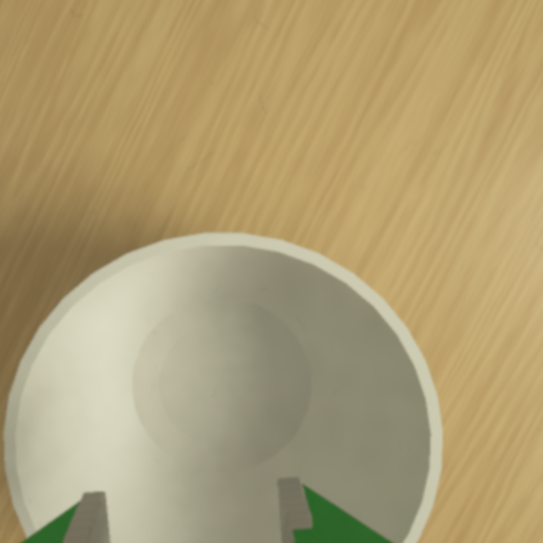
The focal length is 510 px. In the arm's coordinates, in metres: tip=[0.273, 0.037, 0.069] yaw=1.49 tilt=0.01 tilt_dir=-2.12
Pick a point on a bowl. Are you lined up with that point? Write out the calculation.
Bowl: at (221, 407)
Where the gripper would land: (202, 402)
Gap right in the picture: about 0.006 m
Gap up in the picture: about -0.002 m
Picture right, in the arm's axes = (cos(yaw), sin(yaw)) = (cos(1.49), sin(1.49)) = (0.081, 0.997)
Picture up, in the arm's axes = (-sin(yaw), cos(yaw)) = (-0.997, 0.081)
Move = gap right * picture right + gap up * picture up = 0.006 * (0.081, 0.997) + (-0.002) * (-0.997, 0.081) = (0.002, 0.006) m
Goal = tip + move = (0.273, 0.037) + (0.002, 0.006) = (0.275, 0.043) m
Length of the move = sqrt(0.002^2 + 0.006^2) = 0.006 m
Lined up (within 0.02 m)? 0.006 < 0.02, so yes
